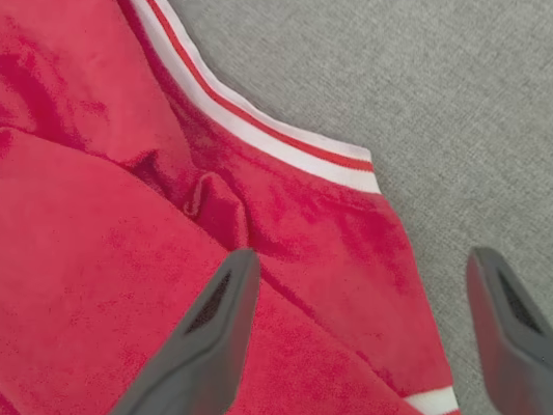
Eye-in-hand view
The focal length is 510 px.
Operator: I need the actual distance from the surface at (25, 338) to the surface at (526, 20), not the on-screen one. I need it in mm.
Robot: Best guess: 202 millimeters.
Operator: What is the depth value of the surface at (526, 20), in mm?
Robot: 187 millimeters.
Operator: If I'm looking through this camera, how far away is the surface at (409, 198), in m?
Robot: It's 0.184 meters away.
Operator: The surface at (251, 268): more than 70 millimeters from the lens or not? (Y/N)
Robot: Y
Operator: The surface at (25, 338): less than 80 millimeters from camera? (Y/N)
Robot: N
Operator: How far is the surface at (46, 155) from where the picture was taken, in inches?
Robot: Its depth is about 7.2 inches.
